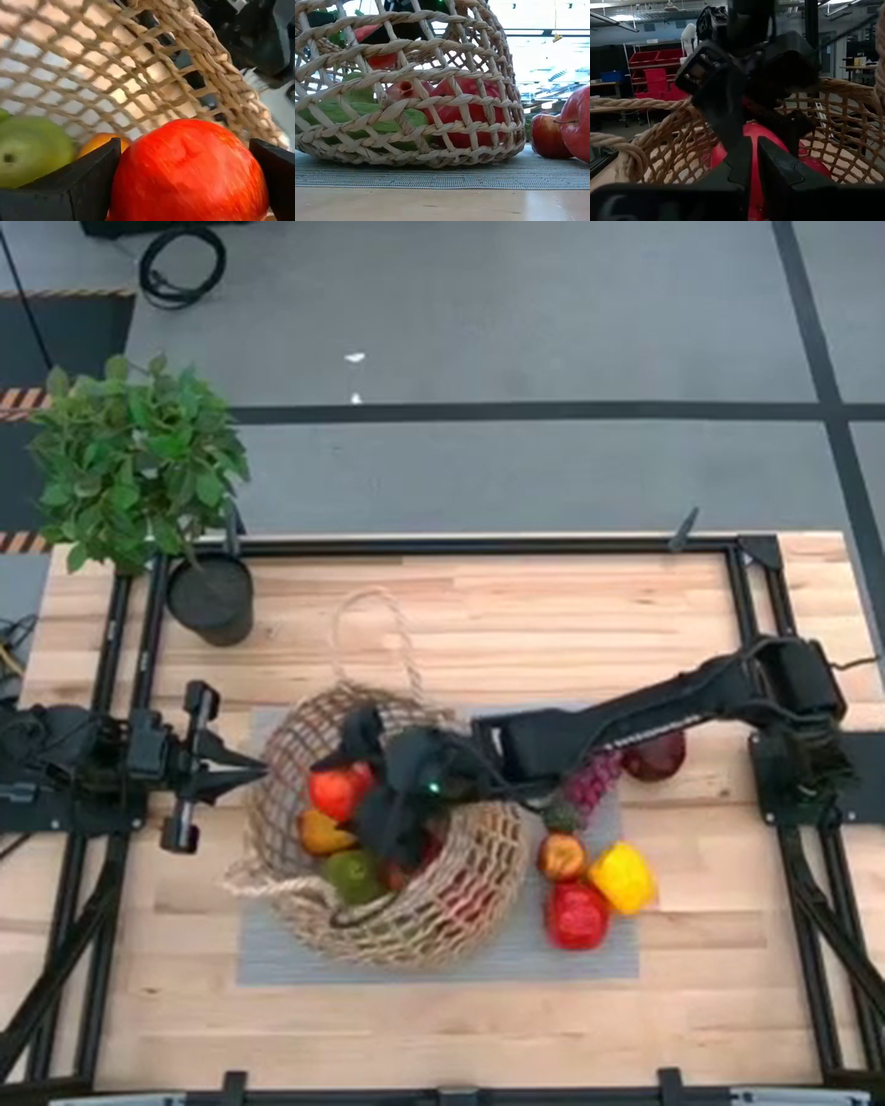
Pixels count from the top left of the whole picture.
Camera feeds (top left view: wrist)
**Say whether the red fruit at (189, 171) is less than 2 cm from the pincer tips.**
No

